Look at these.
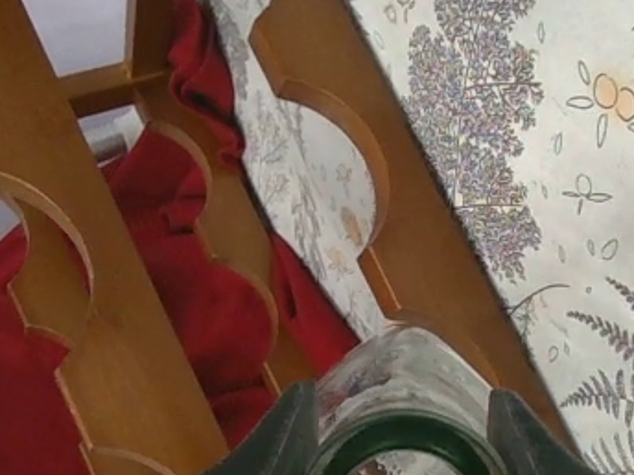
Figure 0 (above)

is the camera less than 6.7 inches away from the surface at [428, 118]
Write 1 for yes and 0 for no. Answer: 0
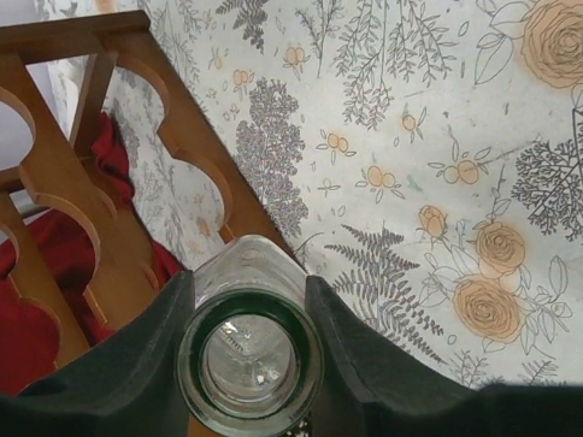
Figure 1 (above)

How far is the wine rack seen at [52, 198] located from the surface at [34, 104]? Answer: approx. 3.0 inches
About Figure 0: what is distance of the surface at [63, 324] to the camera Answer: approx. 17.8 inches
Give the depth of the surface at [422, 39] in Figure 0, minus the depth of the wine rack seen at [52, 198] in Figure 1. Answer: -1.7 inches
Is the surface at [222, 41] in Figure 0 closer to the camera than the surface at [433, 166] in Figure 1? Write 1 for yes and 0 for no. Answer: 0
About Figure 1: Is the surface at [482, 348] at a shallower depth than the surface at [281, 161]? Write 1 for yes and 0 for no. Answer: 1
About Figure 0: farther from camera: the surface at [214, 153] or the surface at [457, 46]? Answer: the surface at [214, 153]
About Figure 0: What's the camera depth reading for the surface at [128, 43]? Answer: approx. 19.0 inches
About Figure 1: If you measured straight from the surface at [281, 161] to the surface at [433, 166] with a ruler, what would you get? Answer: approx. 4.9 inches
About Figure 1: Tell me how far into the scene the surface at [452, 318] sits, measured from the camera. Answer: approx. 12.5 inches
